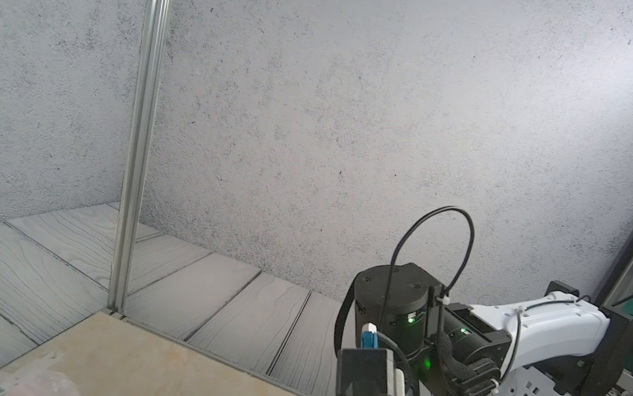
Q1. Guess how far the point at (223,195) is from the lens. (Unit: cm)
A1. around 75.6 cm

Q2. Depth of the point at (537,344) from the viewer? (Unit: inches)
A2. around 14.3 in

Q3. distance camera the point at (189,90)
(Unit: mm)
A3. around 732 mm

